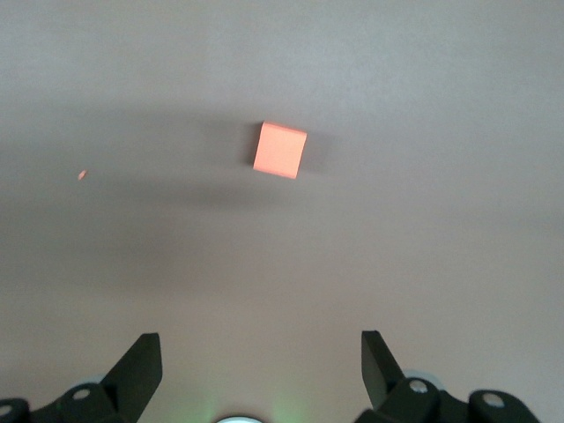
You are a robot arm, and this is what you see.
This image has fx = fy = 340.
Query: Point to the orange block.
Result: (280, 150)
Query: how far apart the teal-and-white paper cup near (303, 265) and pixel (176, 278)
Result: I can't find the teal-and-white paper cup in this picture.
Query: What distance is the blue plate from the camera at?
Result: I can't spot any blue plate.
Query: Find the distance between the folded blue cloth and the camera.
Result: I can't spot any folded blue cloth.
